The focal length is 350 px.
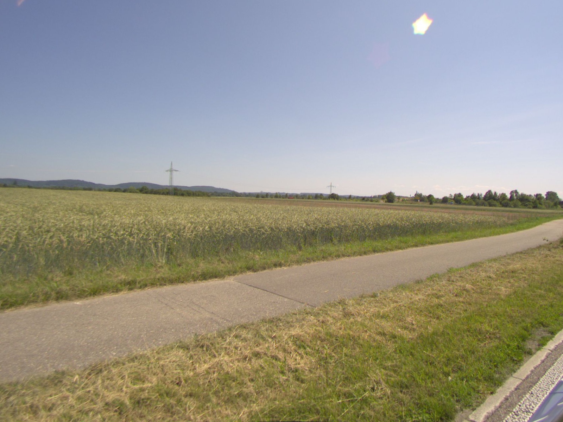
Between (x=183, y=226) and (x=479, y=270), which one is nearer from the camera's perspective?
(x=479, y=270)

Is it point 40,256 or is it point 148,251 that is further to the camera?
point 148,251

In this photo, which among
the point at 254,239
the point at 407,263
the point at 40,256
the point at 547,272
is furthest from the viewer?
the point at 254,239

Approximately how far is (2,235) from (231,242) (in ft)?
17.0

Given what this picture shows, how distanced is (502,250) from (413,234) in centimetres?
394

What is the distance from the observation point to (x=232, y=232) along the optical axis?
407 inches

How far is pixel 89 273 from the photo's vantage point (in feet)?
23.1

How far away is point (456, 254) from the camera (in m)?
11.3

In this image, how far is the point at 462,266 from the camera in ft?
28.5

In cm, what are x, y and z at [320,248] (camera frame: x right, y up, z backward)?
(124, -112, -1089)

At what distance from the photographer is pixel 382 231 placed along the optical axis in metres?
14.8

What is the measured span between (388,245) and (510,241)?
25.5ft

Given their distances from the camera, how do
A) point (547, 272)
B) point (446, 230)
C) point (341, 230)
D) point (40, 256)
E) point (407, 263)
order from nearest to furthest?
1. point (40, 256)
2. point (547, 272)
3. point (407, 263)
4. point (341, 230)
5. point (446, 230)

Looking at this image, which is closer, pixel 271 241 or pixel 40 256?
pixel 40 256

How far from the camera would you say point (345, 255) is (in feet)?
34.4

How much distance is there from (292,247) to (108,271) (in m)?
5.09

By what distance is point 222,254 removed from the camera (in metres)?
9.62

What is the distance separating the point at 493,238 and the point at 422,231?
147 inches

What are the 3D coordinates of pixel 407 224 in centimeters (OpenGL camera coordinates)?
(585, -60, -1607)

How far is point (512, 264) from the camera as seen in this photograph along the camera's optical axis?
8.94 metres

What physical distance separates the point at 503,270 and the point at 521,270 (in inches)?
17.8

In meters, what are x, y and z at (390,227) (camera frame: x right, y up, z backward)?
(4.84, -0.69, -15.39)

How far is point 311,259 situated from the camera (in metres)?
9.58
